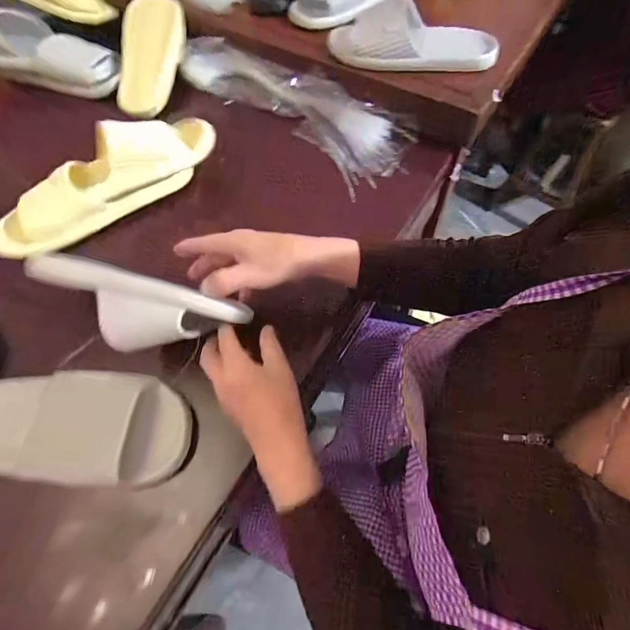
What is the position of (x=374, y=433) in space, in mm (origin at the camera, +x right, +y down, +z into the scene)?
(97, 182, 579)

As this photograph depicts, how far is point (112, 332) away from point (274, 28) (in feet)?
1.879

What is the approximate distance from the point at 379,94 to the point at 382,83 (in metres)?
0.015

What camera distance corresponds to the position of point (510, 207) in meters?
1.470

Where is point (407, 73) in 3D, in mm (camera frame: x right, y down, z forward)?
(146, -381, 542)

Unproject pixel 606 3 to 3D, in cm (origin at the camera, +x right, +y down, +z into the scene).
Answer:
(72.9, -77.8, 80.7)

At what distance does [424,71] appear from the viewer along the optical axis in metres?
0.540

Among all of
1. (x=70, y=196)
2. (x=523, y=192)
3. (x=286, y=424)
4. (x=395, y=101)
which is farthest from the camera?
(x=523, y=192)

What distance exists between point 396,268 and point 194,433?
383 mm

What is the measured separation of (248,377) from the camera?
1.142 ft

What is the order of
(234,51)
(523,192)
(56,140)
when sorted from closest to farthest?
(234,51) < (56,140) < (523,192)

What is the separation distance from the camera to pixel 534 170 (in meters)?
1.409

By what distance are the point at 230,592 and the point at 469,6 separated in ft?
5.334

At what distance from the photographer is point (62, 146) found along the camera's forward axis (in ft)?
2.673

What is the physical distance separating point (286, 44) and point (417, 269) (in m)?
0.440

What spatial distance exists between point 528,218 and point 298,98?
1274 mm

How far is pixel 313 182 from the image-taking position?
23.81 inches

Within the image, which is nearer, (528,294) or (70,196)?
(528,294)

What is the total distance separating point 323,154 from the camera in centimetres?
58.0

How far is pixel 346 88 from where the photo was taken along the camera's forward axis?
0.564 meters

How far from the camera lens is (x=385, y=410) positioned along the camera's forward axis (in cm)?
59.4

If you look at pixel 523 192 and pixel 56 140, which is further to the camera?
pixel 523 192
